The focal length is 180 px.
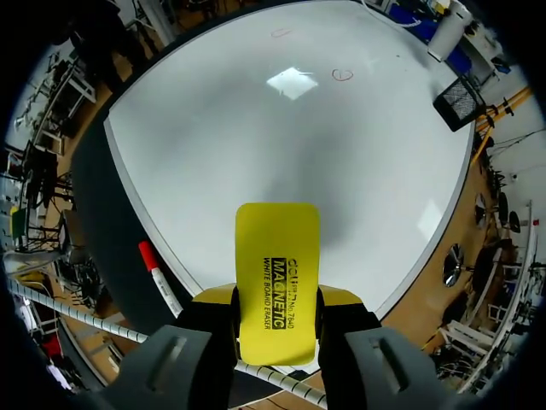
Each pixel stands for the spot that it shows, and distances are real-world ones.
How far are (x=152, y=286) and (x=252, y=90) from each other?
293 millimetres

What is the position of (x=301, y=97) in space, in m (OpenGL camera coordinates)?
(0.031, 0.143, -0.199)

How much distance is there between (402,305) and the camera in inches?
7.14

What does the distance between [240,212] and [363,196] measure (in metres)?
0.146

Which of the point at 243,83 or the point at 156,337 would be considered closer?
the point at 156,337

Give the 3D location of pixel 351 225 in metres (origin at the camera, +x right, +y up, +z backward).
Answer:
(0.079, -0.018, -0.181)

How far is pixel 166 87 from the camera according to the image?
0.208 metres

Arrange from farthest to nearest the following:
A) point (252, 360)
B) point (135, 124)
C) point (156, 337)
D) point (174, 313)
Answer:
point (135, 124), point (174, 313), point (252, 360), point (156, 337)

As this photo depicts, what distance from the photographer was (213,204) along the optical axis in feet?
0.606

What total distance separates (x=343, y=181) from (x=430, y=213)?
14.4 cm

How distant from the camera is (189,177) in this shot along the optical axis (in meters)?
0.189

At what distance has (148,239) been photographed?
7.25 inches

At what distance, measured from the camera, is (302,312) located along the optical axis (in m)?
0.084

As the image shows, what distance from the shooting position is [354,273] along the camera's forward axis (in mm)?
176

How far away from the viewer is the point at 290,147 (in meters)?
0.191

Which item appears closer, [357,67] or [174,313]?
[174,313]

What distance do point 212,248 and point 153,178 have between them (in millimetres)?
121

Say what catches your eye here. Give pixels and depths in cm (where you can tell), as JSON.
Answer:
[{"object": "whiteboard", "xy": [257, 128], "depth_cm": 19.4}, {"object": "yellow eraser", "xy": [277, 248], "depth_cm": 9.1}, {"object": "dark mat", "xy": [98, 206]}]
